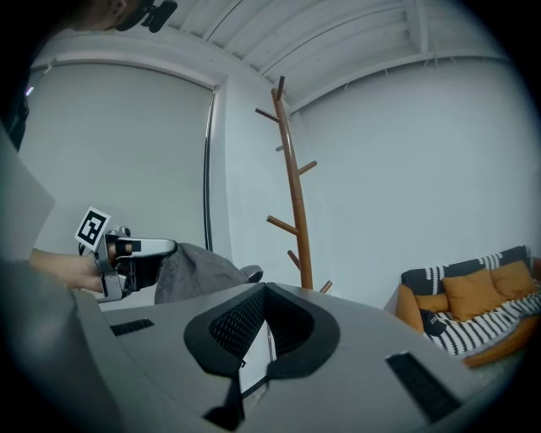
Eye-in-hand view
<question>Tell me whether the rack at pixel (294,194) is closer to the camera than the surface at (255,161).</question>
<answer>Yes</answer>
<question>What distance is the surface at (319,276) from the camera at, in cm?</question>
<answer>118.0 cm</answer>
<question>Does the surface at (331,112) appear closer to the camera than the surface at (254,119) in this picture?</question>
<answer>No</answer>
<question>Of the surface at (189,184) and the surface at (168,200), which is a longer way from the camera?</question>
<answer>The surface at (189,184)</answer>
